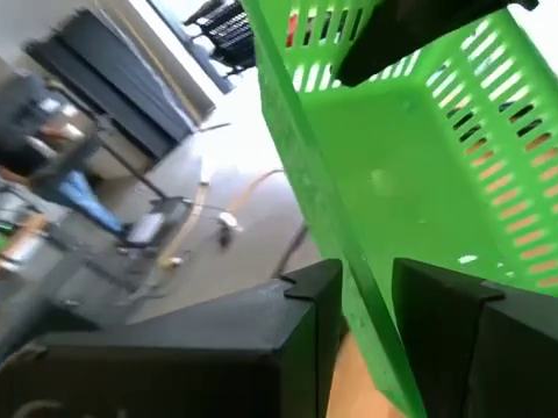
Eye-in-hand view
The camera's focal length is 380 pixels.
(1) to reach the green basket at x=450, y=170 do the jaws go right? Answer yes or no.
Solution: yes
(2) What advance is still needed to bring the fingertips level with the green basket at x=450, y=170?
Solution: 12.9 cm
